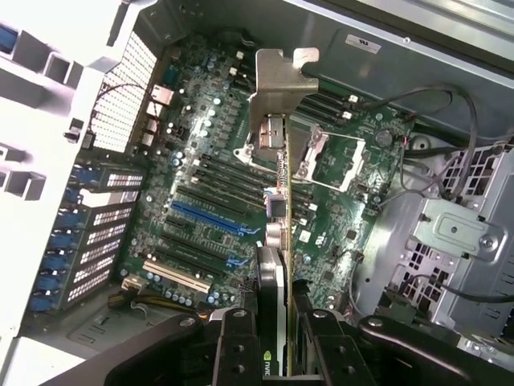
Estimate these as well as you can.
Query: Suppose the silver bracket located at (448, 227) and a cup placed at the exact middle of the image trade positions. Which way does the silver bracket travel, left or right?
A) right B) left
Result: B
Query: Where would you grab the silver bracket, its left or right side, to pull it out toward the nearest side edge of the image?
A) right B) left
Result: A
